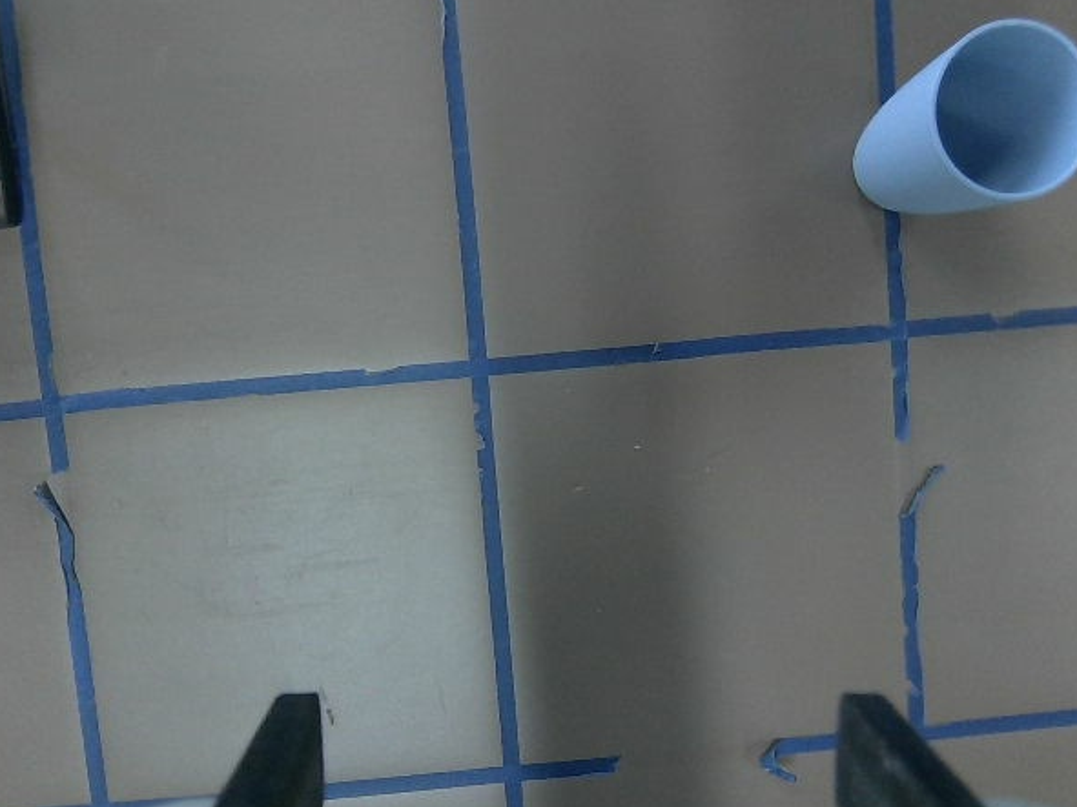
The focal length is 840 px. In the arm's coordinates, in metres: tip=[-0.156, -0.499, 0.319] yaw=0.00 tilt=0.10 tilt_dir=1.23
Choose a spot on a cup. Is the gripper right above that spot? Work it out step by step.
Cup: at (983, 130)
Going straight down, the gripper lands at: (516, 498)
Offset right in the picture ≈ 0.247 m
Offset up in the picture ≈ 0.193 m
Picture right, in the arm's axes = (cos(yaw), sin(yaw)) = (cos(0.00), sin(0.00)) = (1.000, 0.000)
Picture up, in the arm's axes = (-sin(yaw), cos(yaw)) = (0.000, 1.000)
Move = offset right × picture right + offset up × picture up = 0.247 × (1.000, 0.000) + 0.193 × (0.000, 1.000) = (0.247, 0.193) m
Goal = tip + move = (-0.156, -0.499) + (0.247, 0.193) = (0.091, -0.306) m
Distance to move = √(0.247² + 0.193²) = 0.313 m
Lined up (within 0.02 m)? 0.313 ≥ 0.02, so no
